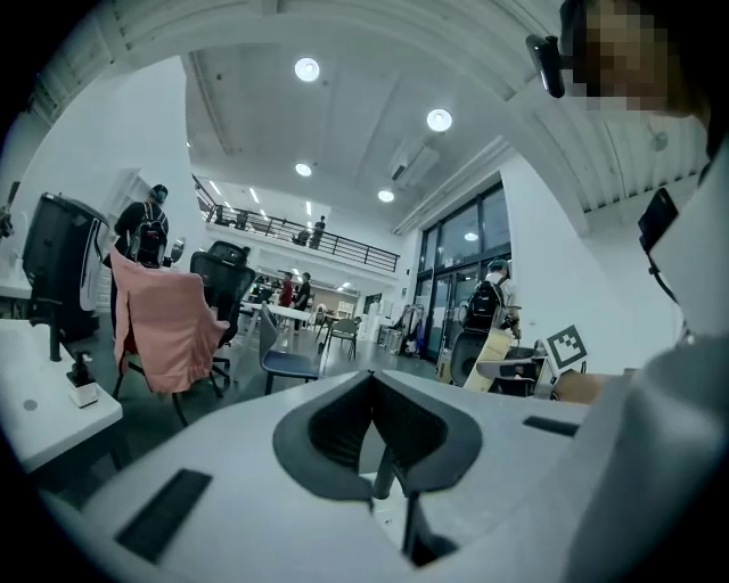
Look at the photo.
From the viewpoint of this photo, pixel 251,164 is 4.87 m away.
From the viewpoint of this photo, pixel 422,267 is 5.76 m away.
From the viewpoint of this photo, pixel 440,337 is 4.08 m away.
